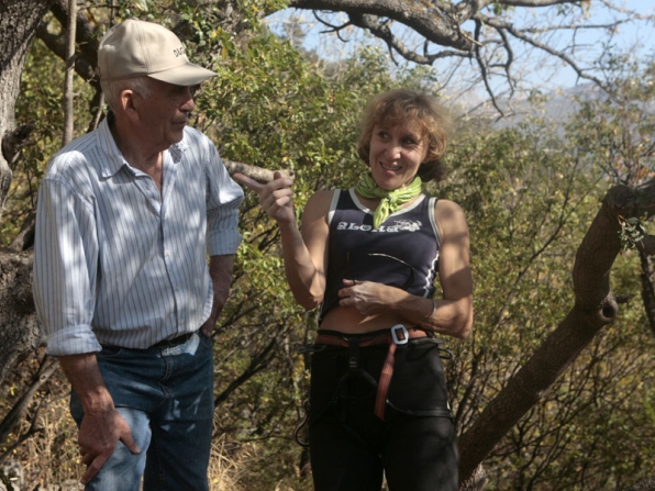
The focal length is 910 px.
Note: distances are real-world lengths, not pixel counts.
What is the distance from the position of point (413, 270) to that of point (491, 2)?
21.6 ft

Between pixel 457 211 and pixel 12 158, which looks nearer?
pixel 457 211

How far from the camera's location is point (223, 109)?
241 inches

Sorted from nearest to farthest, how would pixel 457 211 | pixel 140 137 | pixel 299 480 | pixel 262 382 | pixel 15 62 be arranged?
pixel 140 137, pixel 457 211, pixel 15 62, pixel 299 480, pixel 262 382

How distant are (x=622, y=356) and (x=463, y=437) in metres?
4.97

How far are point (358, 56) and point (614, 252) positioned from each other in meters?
6.21

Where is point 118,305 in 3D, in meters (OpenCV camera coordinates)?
(-0.57, 0.17, 2.51)

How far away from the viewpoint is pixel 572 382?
29.3 ft

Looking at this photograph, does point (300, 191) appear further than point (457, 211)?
Yes

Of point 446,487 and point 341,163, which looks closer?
point 446,487

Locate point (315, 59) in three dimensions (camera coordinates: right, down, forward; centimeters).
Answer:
(-21, -344, 1692)

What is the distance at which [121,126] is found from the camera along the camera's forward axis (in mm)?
2565

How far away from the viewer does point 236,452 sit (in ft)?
25.2

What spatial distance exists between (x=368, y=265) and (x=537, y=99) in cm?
894

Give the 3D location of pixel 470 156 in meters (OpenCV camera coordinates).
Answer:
(1.46, -0.90, 9.28)

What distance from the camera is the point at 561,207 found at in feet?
31.8

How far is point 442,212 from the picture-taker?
3036 millimetres

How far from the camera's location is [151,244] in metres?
2.56

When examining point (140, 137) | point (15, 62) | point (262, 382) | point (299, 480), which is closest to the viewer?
point (140, 137)

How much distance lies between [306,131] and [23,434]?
10.1 feet

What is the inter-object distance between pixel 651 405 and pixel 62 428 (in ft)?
17.6

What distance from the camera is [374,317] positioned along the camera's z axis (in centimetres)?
291

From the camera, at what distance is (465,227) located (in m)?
3.04
